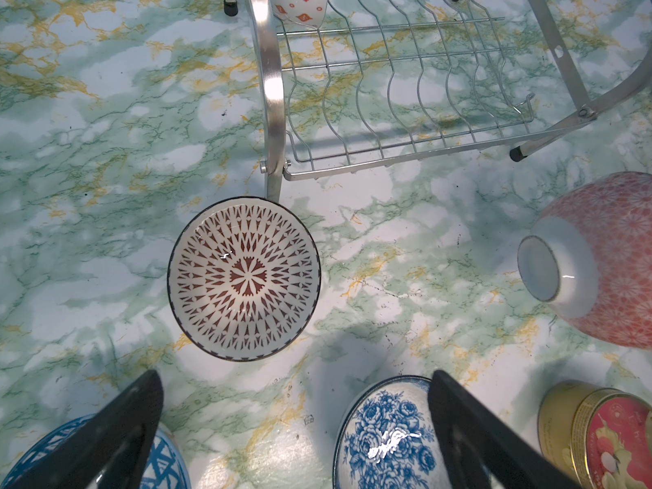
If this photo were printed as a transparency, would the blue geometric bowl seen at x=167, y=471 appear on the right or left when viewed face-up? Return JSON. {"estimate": "left"}
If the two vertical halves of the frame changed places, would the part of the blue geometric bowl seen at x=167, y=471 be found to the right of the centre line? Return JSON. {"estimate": "yes"}
